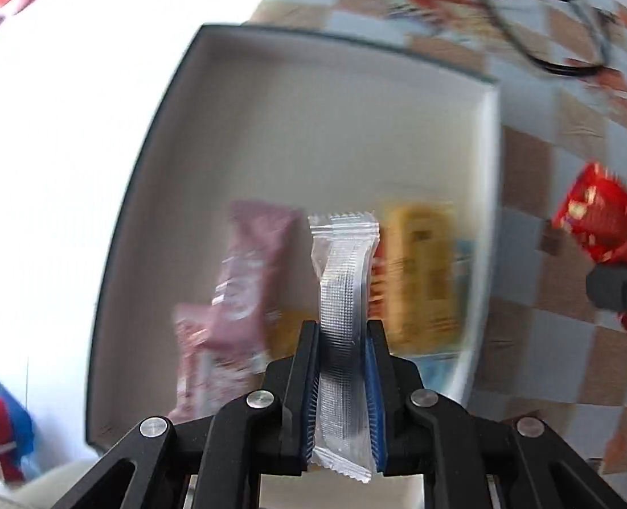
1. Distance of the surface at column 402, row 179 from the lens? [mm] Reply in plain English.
Measured from the camera, the surface at column 402, row 179 is 226 millimeters away.
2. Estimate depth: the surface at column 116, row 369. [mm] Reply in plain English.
In camera coordinates, the surface at column 116, row 369 has a depth of 206 millimeters.
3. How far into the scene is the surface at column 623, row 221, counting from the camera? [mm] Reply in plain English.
The distance between the lens and the surface at column 623, row 221 is 84 millimeters.
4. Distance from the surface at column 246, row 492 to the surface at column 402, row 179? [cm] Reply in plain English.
A string stretched from the surface at column 402, row 179 to the surface at column 246, row 492 would measure 21 centimeters.
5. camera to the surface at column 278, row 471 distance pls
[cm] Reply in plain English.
The distance from the camera to the surface at column 278, row 471 is 7 centimeters.
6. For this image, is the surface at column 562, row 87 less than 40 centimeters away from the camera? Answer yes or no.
Yes.
